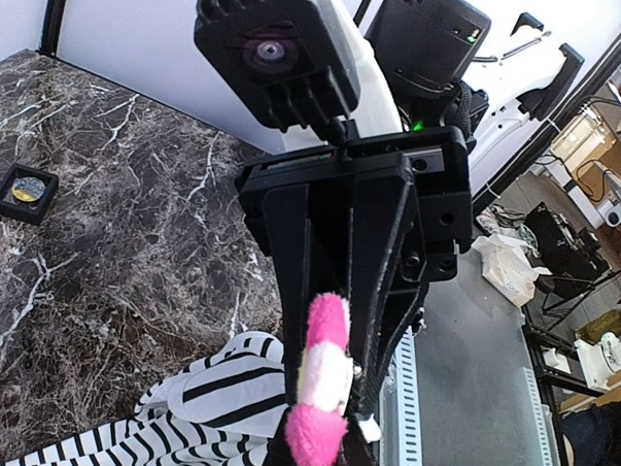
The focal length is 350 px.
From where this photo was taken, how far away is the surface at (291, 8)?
75 millimetres
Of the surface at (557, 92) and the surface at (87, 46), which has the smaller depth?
the surface at (557, 92)
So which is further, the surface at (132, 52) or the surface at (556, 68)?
the surface at (132, 52)
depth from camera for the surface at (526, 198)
3850 millimetres
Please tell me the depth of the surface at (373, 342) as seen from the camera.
100 millimetres
